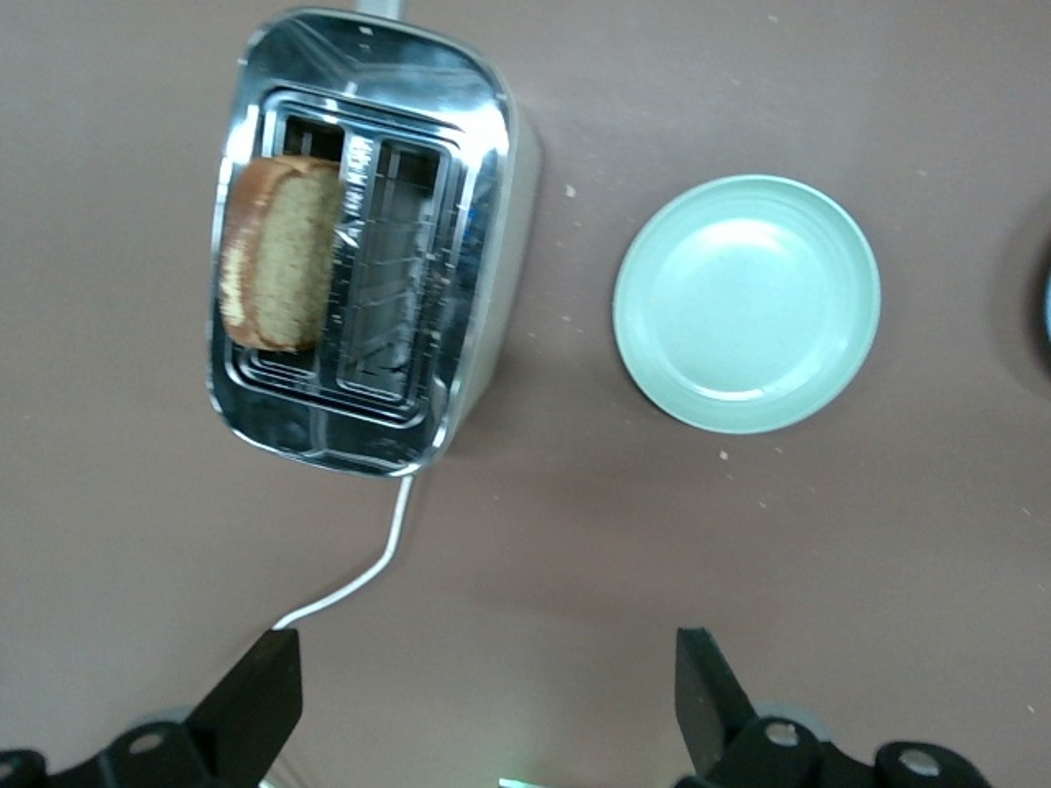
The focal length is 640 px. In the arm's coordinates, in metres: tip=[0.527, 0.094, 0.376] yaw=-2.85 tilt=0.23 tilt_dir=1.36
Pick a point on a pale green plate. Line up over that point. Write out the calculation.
Pale green plate: at (749, 304)
Where the gripper would land: (568, 344)
Offset right in the picture: about 0.145 m
Offset up in the picture: about 0.033 m
Picture right, in the arm's axes = (cos(yaw), sin(yaw)) = (cos(-2.85), sin(-2.85)) = (-0.958, -0.287)
Picture up, in the arm's axes = (-sin(yaw), cos(yaw)) = (0.287, -0.958)
Move = offset right * picture right + offset up * picture up = 0.145 * (-0.958, -0.287) + 0.033 * (0.287, -0.958) = (-0.129, -0.073) m
New position = tip + move = (0.527, 0.094) + (-0.129, -0.073) = (0.398, 0.021) m
Length of the move = sqrt((-0.129)^2 + (-0.073)^2) = 0.148 m
Lined up to begin with (within 0.02 m)? 0.148 >= 0.02, so no
